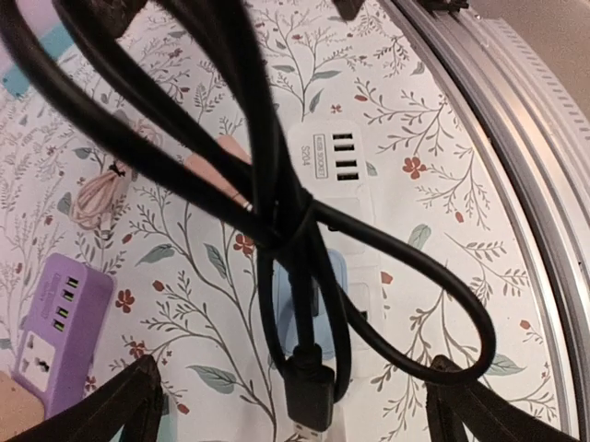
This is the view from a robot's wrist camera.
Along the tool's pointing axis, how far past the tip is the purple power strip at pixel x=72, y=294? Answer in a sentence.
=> The gripper's remaining advance to be level with the purple power strip at pixel x=72, y=294 is 7.0 cm.
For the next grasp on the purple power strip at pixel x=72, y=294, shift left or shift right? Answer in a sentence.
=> The purple power strip at pixel x=72, y=294 is positioned to the gripper's left.
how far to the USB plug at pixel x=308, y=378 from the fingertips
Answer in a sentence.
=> The USB plug at pixel x=308, y=378 lies roughly 1.5 cm from the fingertips.
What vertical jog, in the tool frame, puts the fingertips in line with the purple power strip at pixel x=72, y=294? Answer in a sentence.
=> The gripper's vertical error to the purple power strip at pixel x=72, y=294, expressed in its own frame, is 3.2 cm down.
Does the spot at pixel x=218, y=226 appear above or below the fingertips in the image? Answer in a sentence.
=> In the image, the spot at pixel x=218, y=226 is above the fingertips.
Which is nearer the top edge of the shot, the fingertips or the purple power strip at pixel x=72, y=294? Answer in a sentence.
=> The purple power strip at pixel x=72, y=294 is nearer the top of the shot than the fingertips.
